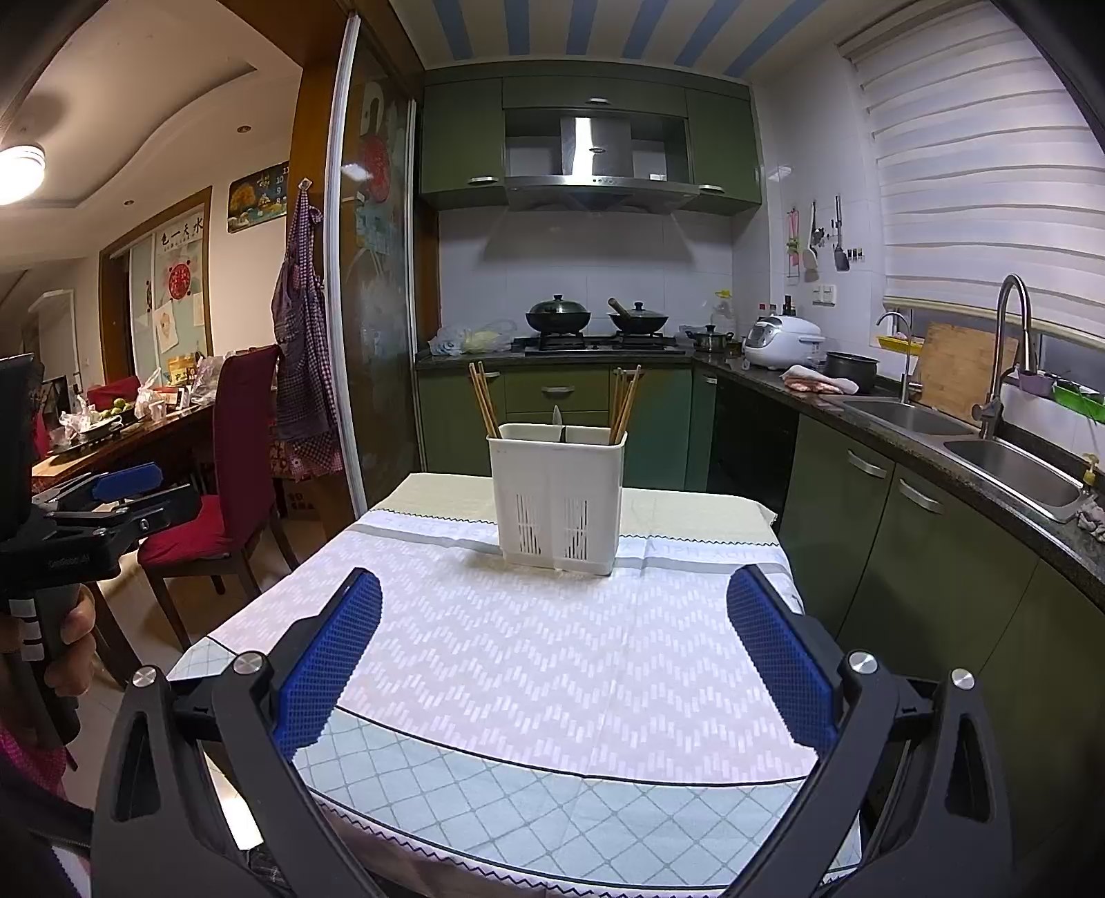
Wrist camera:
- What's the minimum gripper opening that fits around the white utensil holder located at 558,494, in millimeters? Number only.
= 139
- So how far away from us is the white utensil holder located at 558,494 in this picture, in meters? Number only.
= 0.448
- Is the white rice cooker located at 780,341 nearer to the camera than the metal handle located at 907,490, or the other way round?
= metal handle
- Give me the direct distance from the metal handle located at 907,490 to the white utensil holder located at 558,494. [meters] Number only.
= 0.703
